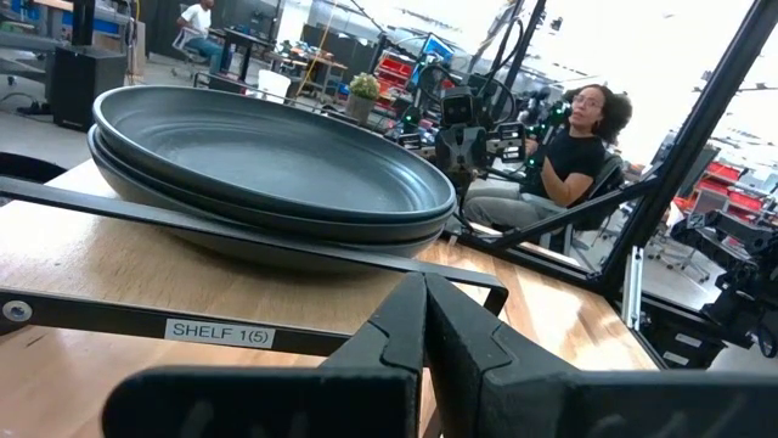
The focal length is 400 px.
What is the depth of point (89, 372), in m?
0.271
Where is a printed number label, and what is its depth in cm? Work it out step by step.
Pixel: (201, 332)
Opposite edges: (165, 328), (273, 338)
Span in the image = sqrt((273 - 165)**2 + (338 - 328)**2) = 108 px
Actual span ~ 3.7 cm
Depth = focal length * actual span / span in the image = 400 * 3.7 / 108 = 13.7 cm
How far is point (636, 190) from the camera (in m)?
0.730
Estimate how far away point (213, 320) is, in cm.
14.2
